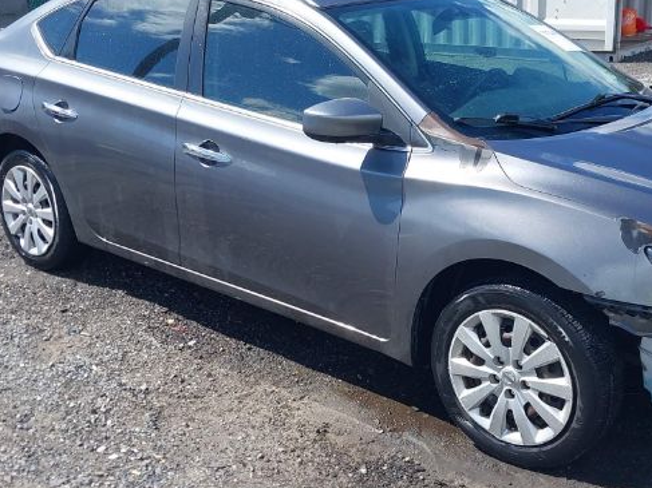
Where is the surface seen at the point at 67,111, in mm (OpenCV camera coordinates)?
(-1297, -671, 5061)

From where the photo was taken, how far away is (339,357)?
184 inches

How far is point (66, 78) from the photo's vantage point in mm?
5131

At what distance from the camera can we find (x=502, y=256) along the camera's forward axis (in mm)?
3492

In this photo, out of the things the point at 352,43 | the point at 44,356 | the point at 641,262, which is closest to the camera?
the point at 641,262

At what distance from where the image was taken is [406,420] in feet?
13.4

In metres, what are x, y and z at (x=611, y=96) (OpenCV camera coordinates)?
(1.30, -0.67, 4.39)

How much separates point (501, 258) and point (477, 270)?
0.21 m

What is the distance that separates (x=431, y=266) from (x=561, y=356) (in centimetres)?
59

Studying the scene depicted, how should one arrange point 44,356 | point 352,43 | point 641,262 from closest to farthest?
1. point 641,262
2. point 352,43
3. point 44,356

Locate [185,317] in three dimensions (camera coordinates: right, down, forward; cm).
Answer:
(-71, 37, 516)

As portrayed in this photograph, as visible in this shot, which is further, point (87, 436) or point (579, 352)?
point (87, 436)

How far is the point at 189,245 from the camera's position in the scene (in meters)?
4.61

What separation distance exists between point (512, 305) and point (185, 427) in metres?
1.46

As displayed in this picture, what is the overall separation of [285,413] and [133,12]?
2.19m

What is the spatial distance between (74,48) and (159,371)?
181 centimetres

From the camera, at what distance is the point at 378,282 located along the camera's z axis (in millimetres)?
3894

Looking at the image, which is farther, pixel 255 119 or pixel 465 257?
pixel 255 119

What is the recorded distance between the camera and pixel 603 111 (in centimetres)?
418

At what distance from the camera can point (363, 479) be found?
12.1 ft

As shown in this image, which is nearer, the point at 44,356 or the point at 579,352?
the point at 579,352

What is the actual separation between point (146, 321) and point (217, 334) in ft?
1.38

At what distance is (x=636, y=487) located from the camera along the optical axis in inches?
140
